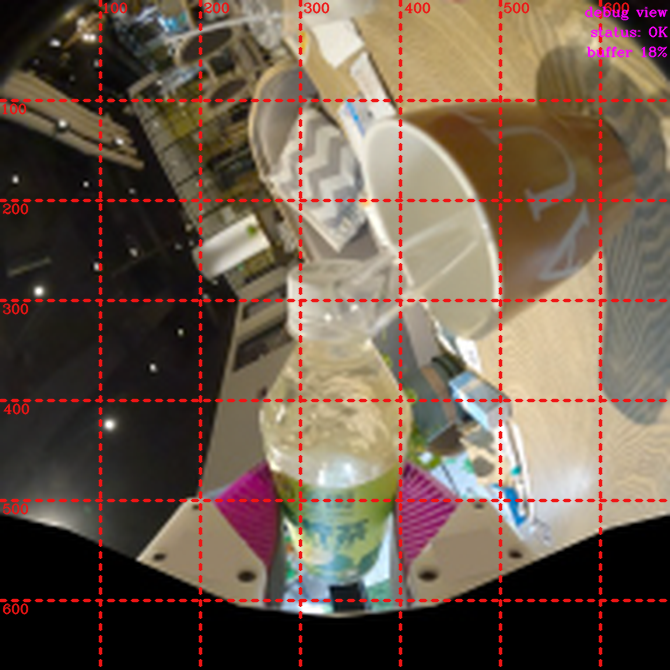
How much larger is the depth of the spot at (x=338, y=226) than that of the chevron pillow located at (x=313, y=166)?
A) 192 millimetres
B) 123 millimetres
A
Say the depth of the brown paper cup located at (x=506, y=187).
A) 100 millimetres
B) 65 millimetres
B
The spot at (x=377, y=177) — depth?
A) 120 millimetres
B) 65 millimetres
A
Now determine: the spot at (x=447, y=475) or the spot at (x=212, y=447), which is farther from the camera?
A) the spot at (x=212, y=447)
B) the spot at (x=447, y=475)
A
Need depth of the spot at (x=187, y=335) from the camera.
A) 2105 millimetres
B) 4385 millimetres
B
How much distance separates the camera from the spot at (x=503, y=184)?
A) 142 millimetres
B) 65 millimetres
B
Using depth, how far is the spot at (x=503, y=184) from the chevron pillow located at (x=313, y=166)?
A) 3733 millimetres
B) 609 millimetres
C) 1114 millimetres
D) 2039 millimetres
C
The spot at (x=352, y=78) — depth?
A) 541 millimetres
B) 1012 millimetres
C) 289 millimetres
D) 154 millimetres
C
